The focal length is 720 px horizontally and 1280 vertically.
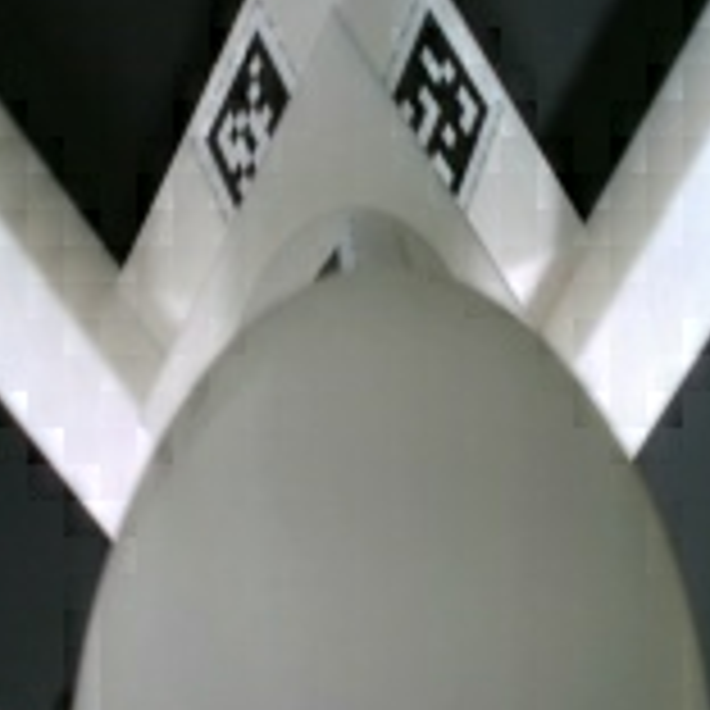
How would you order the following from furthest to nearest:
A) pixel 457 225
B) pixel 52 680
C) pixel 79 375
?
pixel 52 680
pixel 79 375
pixel 457 225

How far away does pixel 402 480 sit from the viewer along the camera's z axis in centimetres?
6.5

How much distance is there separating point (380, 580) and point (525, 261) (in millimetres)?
121

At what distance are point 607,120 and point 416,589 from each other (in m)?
0.14

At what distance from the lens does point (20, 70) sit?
18.1 cm

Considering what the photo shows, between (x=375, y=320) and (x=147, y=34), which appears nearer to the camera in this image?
(x=375, y=320)

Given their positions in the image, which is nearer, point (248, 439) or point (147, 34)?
point (248, 439)

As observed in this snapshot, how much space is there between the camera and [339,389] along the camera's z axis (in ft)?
0.22

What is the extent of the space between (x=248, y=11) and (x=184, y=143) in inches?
0.95

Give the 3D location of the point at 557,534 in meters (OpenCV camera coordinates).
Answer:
(0.018, 0.009, 0.064)

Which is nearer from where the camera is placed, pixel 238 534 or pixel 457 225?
pixel 238 534

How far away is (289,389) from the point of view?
0.07 metres

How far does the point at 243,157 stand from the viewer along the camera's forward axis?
0.554 ft

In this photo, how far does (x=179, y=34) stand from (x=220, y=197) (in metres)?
0.03

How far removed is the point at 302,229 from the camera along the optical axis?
0.12m

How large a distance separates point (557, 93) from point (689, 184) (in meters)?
0.04

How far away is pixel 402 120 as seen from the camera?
0.410 ft

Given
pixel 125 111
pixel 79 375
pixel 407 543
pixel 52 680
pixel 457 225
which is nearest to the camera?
pixel 407 543

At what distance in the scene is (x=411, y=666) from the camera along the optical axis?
0.06 m

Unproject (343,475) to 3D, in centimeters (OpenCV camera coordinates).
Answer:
(-0.1, 0.6, 6.5)

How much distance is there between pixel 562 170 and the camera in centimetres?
18.7

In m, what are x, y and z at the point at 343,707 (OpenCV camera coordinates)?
(-0.001, 0.017, 0.062)
